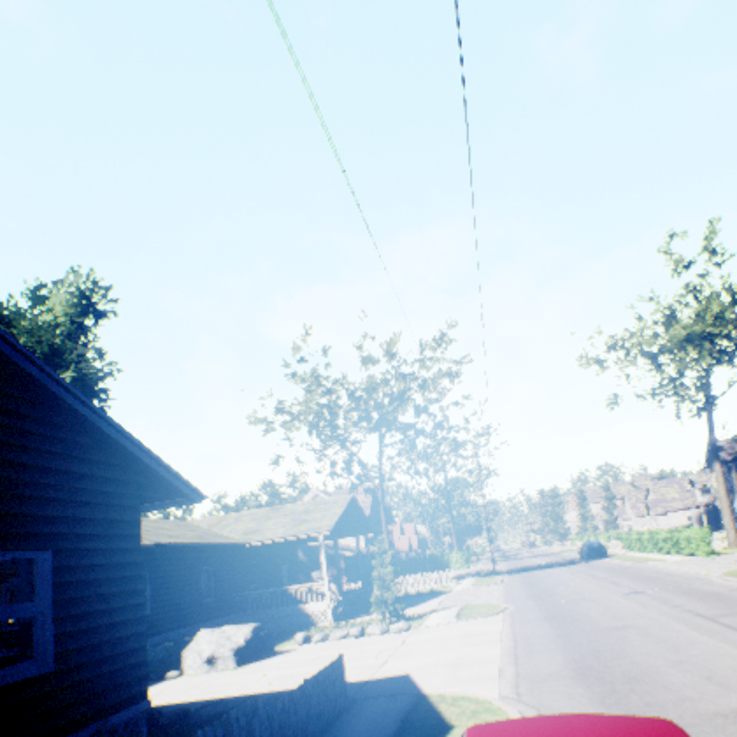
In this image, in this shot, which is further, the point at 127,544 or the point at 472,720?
the point at 127,544

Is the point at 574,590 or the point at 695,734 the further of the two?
the point at 574,590

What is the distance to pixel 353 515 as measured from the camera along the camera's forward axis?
113 ft

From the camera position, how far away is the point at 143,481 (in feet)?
34.0

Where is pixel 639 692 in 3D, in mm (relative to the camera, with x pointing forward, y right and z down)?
(8378, 4531, 5433)

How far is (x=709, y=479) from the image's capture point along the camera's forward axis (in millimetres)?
55986

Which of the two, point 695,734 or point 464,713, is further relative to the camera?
point 464,713

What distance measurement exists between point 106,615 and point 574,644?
414 inches

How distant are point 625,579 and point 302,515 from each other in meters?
17.3

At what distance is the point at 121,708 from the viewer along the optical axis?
27.6 ft

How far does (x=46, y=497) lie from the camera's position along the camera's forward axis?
8137 millimetres

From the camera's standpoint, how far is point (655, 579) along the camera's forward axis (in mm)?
23929

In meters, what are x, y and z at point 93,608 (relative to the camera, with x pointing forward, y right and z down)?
(8.42, -4.10, 3.66)

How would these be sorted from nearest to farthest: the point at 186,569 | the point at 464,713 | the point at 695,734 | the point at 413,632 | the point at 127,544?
the point at 695,734, the point at 464,713, the point at 127,544, the point at 413,632, the point at 186,569

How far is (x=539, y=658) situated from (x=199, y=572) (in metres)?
18.0

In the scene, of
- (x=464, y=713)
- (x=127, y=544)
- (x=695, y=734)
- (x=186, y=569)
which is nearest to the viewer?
(x=695, y=734)

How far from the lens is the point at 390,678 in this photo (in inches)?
487

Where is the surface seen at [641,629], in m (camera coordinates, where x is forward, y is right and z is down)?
(13.48, 7.22, 6.93)

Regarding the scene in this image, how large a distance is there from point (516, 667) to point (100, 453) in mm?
9401

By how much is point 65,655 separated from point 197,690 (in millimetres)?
8541

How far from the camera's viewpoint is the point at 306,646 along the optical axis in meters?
19.9

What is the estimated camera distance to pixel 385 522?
43.1 meters

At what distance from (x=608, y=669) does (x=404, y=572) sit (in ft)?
202
